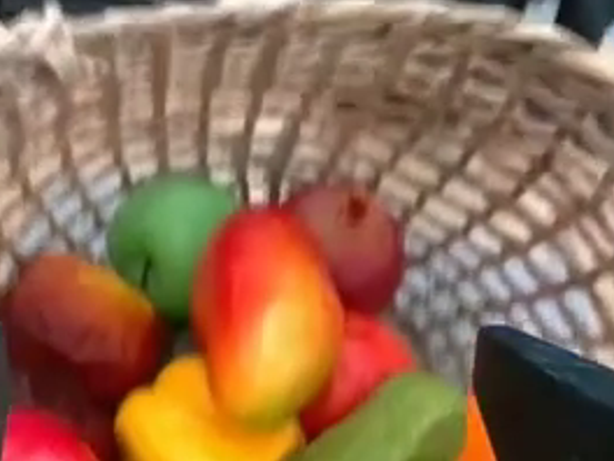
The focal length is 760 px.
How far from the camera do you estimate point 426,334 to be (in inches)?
17.82

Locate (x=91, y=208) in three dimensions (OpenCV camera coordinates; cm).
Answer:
(-12.0, -1.2, 40.5)

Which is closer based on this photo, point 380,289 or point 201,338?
point 201,338

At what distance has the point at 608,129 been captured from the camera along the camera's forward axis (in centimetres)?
27.4

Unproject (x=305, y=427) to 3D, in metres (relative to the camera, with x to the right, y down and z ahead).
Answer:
(-0.002, 0.085, 0.330)

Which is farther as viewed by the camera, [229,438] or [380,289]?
[380,289]

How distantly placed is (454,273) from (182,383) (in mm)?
180

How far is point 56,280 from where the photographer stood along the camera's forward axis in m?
0.34

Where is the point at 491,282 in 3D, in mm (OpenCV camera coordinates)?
(95, 28, 417)

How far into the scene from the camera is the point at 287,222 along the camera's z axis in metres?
0.34

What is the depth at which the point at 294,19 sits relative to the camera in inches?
10.46

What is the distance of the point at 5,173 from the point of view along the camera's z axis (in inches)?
12.92

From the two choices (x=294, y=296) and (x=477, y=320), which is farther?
(x=477, y=320)

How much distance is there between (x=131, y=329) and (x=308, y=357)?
0.10 meters

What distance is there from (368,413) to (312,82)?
15.2cm

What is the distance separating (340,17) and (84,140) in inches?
6.10

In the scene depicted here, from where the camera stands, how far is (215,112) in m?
0.39

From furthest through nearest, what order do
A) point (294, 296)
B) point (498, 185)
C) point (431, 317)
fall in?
point (431, 317)
point (498, 185)
point (294, 296)

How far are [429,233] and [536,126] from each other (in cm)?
12.2

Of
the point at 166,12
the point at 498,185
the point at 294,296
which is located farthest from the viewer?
the point at 498,185

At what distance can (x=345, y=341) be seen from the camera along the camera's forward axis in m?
0.35

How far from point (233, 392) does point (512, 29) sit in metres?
0.17

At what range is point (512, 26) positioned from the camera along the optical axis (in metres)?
0.26
